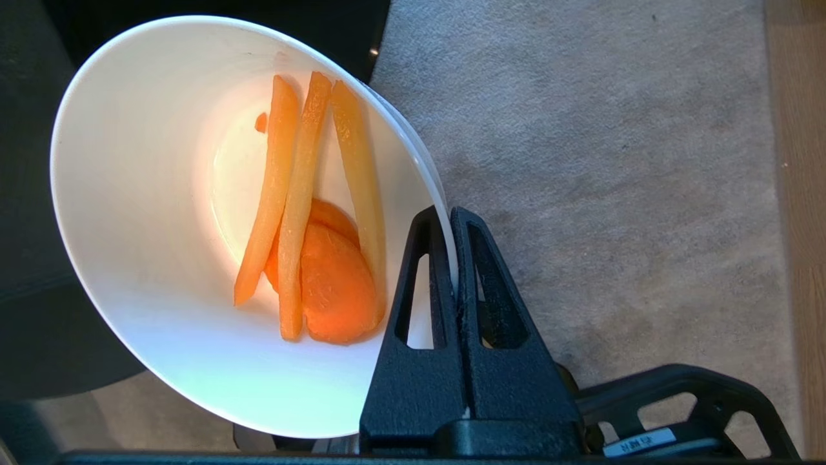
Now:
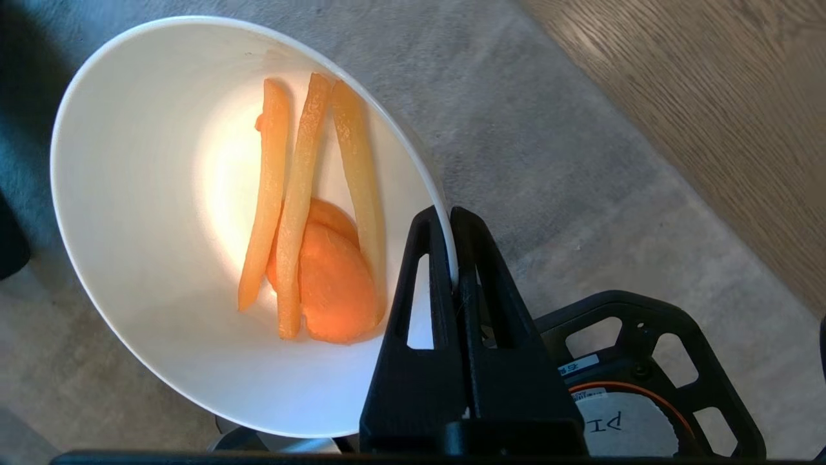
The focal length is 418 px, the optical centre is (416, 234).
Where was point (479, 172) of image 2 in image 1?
[573, 287]
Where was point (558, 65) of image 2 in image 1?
[665, 200]
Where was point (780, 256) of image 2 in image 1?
out of view
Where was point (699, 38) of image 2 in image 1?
[804, 189]
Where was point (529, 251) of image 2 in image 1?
[612, 360]
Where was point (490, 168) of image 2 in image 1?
[586, 285]
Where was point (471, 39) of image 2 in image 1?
[583, 169]
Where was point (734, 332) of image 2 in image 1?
[801, 445]
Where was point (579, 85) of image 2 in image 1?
[682, 220]
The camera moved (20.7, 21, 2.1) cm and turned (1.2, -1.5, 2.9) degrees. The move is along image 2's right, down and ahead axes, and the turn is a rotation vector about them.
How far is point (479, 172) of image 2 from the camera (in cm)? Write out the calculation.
Same point in image 1: (573, 287)
Lens distortion: small
With the camera's turn undone = (573, 287) rotated by (-1.2, 1.5, -2.9) degrees = (589, 288)
Parallax in y = 288 - 172 = 116 px
Pixels from centre = 288 - 234 = 54 px
Depth = (focal length · move down - pixels from centre · move ahead) / parallax = (418 · 21 - 54 · 2.1) / 116 = (8778 - 113.4) / 116 = 8664.6 / 116 = 74.7 cm
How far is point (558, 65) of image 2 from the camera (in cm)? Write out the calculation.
Same point in image 1: (665, 200)
Lens distortion: small
With the camera's turn undone = (665, 200) rotated by (-1.2, 1.5, -2.9) degrees = (678, 195)
Parallax in y = 195 - 65 = 130 px
Pixels from centre = 195 - 234 = -39 px
Depth = (focal length · move down - pixels from centre · move ahead) / parallax = (418 · 21 - (-39) · 2.1) / 130 = (8778 - (-81.9)) / 130 = 8859.9 / 130 = 68.2 cm
